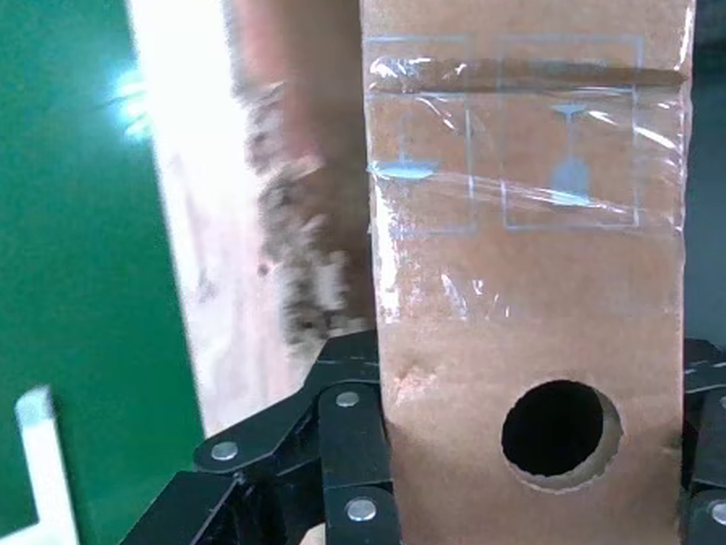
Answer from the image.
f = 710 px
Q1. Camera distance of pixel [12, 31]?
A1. 0.518 metres

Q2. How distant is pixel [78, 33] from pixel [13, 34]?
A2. 0.051 metres

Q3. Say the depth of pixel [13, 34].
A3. 0.518 metres

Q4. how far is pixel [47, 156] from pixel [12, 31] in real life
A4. 0.088 metres

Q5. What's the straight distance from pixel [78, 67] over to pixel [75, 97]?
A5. 0.020 metres

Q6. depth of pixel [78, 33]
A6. 0.501 metres

